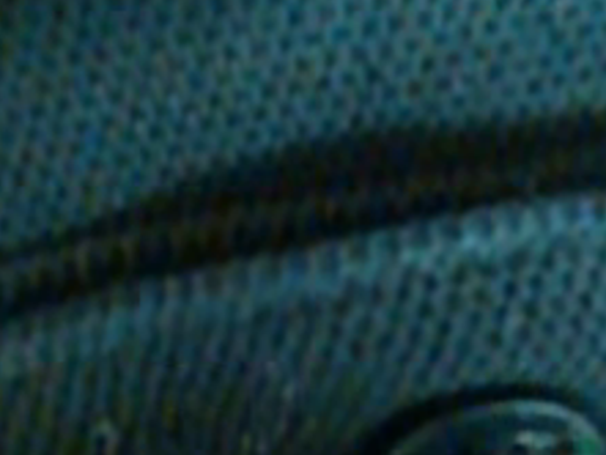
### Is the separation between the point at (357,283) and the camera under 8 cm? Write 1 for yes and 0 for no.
1

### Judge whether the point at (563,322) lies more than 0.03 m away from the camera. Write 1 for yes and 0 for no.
1

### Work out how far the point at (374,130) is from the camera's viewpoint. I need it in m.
Somewhere near 0.053 m.

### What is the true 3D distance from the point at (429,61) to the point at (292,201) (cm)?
It's about 1.1 cm.

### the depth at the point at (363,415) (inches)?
The camera is 2.2 in from the point at (363,415).

